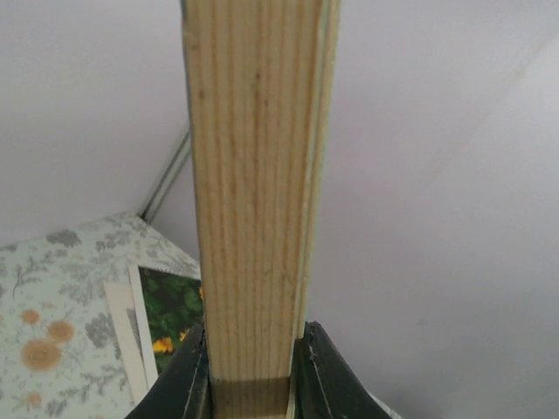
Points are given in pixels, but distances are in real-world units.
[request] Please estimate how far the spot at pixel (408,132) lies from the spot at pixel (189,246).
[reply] 485 millimeters
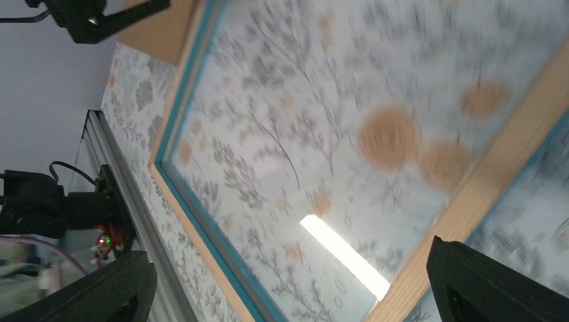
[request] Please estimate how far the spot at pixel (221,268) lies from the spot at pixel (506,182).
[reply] 225 millimeters
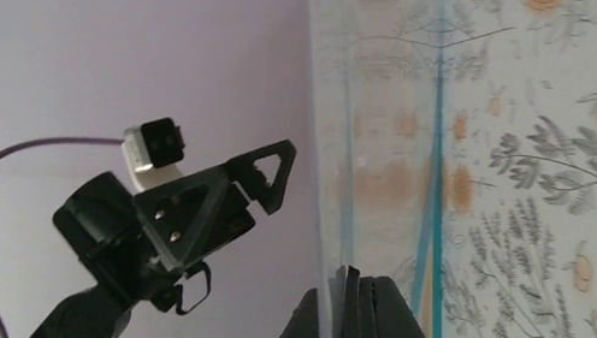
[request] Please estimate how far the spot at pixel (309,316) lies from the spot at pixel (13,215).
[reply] 768 millimeters
